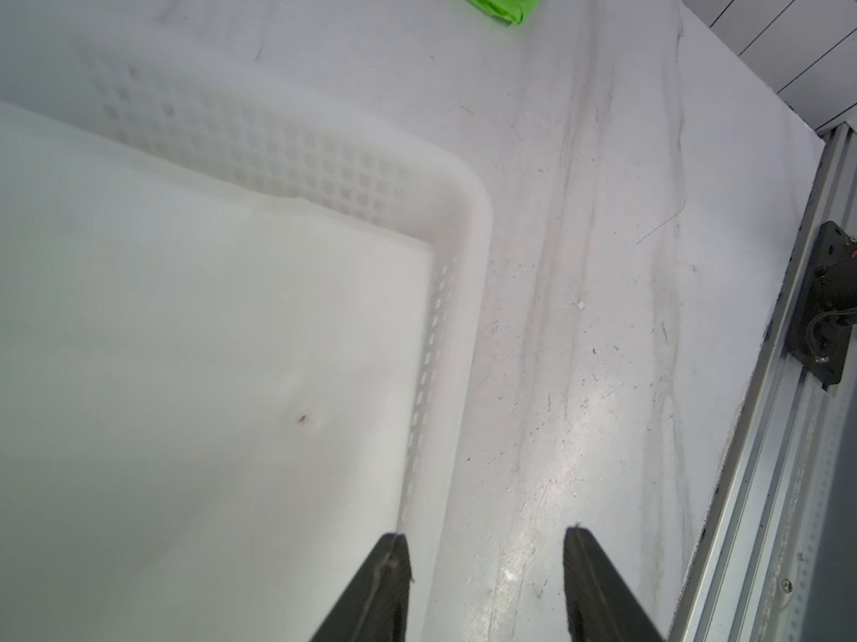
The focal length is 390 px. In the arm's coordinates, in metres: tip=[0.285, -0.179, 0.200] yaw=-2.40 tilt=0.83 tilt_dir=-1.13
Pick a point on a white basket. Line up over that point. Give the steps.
White basket: pixel (127, 81)
Going straight down, the gripper lands at: (406, 501)
Offset right in the picture ~ -0.153 m
Offset up in the picture ~ 0.189 m
Picture right, in the arm's axes = (cos(yaw), sin(yaw)) = (cos(-2.40), sin(-2.40)) = (-0.737, -0.675)
Picture up, in the arm's axes = (-sin(yaw), cos(yaw)) = (0.675, -0.737)
Move = offset right * picture right + offset up * picture up = -0.153 * (-0.737, -0.675) + 0.189 * (0.675, -0.737) = (0.240, -0.036) m
New position = tip + move = (0.285, -0.179) + (0.240, -0.036) = (0.525, -0.215) m
Length of the move = sqrt(0.240**2 + (-0.036)**2) = 0.243 m
Already lined up (within 0.02 m)? 0.243 >= 0.02, so no
